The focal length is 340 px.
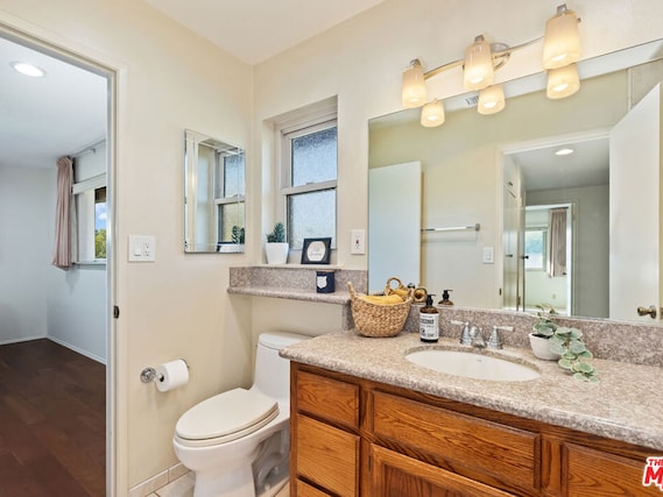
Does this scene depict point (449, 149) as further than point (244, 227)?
No

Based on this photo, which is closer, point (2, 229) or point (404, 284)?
point (404, 284)

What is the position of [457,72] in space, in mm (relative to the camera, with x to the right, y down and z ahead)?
(540, -756, 1477)

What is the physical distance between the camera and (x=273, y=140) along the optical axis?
7.37ft

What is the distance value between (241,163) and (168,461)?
1.70 meters

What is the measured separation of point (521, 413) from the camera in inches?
32.3

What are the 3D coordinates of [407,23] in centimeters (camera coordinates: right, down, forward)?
(35, -105, 160)

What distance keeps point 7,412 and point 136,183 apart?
2.36m

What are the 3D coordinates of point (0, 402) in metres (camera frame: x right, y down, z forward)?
(-2.68, 1.24, 2.72)

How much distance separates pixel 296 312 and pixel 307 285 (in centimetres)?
19

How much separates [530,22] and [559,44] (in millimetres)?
195

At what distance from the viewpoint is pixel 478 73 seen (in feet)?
4.45

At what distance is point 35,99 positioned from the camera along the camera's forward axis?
101 inches

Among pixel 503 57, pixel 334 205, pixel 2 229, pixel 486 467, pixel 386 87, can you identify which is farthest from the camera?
pixel 2 229

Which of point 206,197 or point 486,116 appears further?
point 206,197

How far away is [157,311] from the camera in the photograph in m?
1.70

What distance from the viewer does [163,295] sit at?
5.65ft

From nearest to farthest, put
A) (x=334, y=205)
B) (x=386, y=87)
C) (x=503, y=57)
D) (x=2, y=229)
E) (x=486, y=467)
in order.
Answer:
(x=486, y=467), (x=503, y=57), (x=386, y=87), (x=334, y=205), (x=2, y=229)

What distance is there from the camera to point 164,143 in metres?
1.74

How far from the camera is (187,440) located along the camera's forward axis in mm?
1403

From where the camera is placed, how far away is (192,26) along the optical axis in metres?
1.82

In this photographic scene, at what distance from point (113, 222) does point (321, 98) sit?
1239 mm

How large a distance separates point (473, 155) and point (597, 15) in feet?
1.93
